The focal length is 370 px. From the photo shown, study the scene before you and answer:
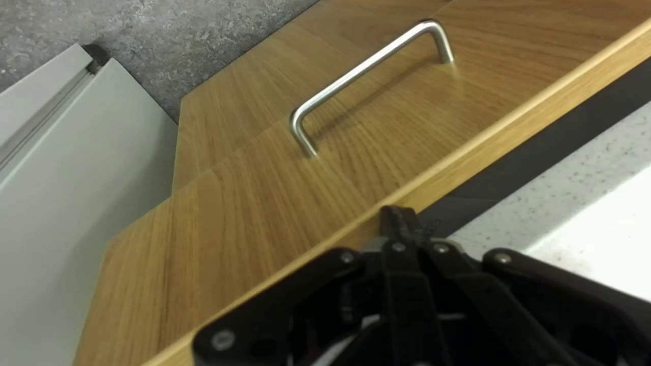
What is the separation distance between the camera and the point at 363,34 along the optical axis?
505 millimetres

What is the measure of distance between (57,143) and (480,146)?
1.646 ft

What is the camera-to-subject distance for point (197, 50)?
0.90 m

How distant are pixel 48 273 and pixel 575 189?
410 mm

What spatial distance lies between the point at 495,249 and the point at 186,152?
50.3 cm

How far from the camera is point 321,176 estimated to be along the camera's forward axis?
22.5cm

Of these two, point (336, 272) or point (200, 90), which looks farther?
point (200, 90)

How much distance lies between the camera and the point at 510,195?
0.19 m

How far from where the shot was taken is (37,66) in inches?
32.89

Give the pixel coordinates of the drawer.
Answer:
(264,218)

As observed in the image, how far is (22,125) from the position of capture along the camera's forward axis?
1.428 feet

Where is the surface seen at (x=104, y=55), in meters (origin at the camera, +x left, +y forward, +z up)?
(0.509, 0.855, 0.294)

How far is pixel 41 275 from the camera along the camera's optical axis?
1.087 ft

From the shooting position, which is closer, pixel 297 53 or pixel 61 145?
pixel 61 145

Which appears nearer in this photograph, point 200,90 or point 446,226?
point 446,226

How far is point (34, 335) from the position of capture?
0.30 m

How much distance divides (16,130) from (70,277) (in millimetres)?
192

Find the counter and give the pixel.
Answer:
(600, 228)

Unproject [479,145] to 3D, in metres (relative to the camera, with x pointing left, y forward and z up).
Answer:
(-0.075, 0.182, 0.019)
